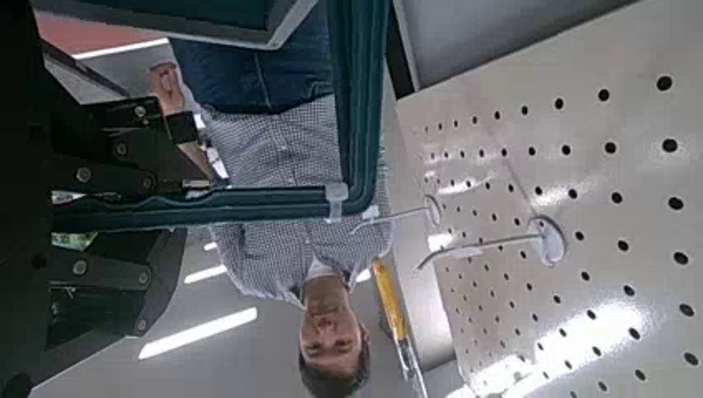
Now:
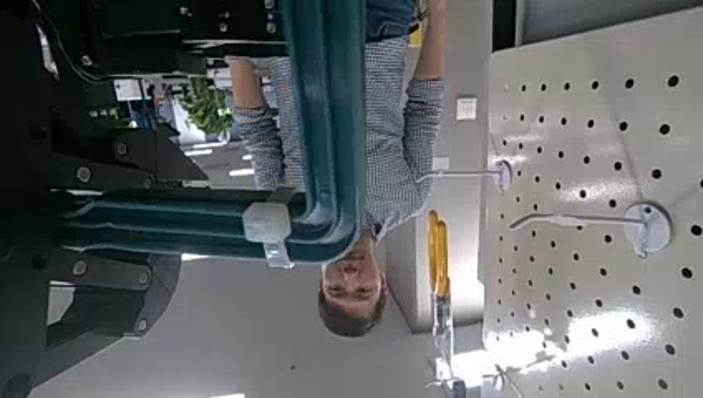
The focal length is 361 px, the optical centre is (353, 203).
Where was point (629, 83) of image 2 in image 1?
[497, 115]
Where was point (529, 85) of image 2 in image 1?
[430, 126]
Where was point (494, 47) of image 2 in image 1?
[399, 96]
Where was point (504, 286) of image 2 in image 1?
[462, 314]
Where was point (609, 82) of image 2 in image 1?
[483, 115]
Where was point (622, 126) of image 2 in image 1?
[503, 153]
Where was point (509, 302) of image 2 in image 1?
[470, 330]
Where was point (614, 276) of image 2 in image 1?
[537, 289]
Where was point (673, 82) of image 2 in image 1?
[525, 111]
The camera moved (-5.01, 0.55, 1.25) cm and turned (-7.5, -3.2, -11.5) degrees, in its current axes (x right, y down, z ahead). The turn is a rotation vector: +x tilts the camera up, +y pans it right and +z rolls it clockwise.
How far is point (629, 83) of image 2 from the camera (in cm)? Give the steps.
Match in image 1: (497, 115)
Lens distortion: small
Without the rotation = (497, 115) rotated by (7.5, 3.2, 11.5) degrees = (547, 95)
Disparity in x = 547 - 629 = -82 px
Pixels from centre = 547 - 353 = 194 px
Depth = (focal length · move right - pixels from centre · move ahead) / disparity = (361 · (-5.01) - 194 · 1.25) / (-82) = (-1808.61 - 242.5) / (-82) = -2051.11 / (-82) = 25.0 cm
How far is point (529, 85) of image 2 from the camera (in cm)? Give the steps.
Match in image 1: (430, 126)
Lens distortion: small
Without the rotation = (430, 126) rotated by (7.5, 3.2, 11.5) degrees = (474, 94)
Disparity in x = 474 - 529 = -55 px
Pixels from centre = 474 - 353 = 121 px
Depth = (focal length · move right - pixels from centre · move ahead) / disparity = (361 · (-5.01) - 121 · 1.25) / (-55) = (-1808.61 - 151.25) / (-55) = -1959.86 / (-55) = 35.6 cm
